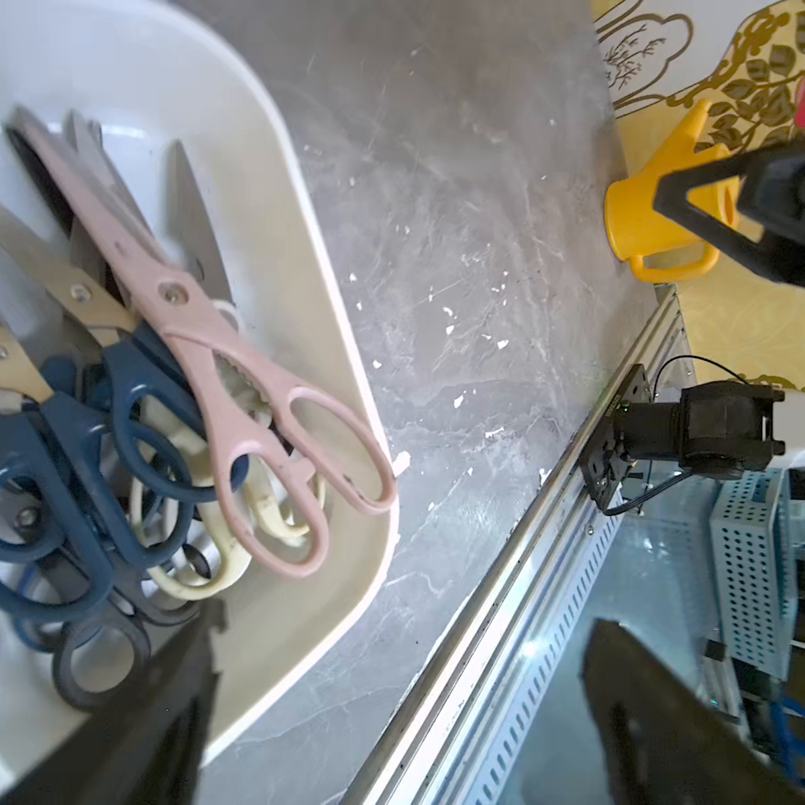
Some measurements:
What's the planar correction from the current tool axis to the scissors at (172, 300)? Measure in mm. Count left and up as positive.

[+93, +35]

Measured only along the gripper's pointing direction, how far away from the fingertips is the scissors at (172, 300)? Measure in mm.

119

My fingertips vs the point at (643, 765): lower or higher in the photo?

higher

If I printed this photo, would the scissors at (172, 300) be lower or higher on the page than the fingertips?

higher

